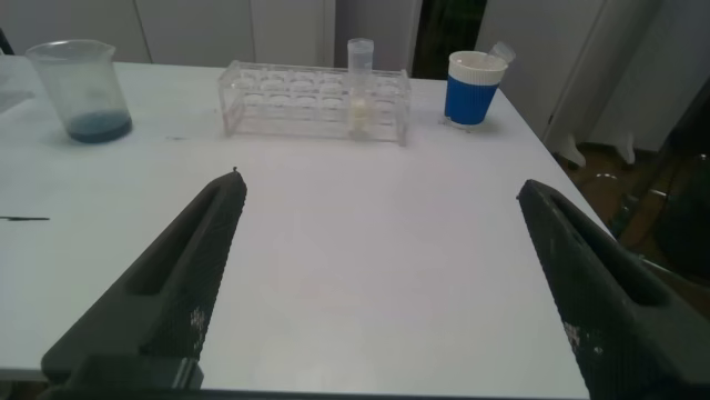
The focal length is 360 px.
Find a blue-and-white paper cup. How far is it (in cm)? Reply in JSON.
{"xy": [477, 68], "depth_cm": 50.6}
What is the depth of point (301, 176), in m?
0.415
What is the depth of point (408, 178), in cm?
42.2
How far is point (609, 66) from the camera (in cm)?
153.1
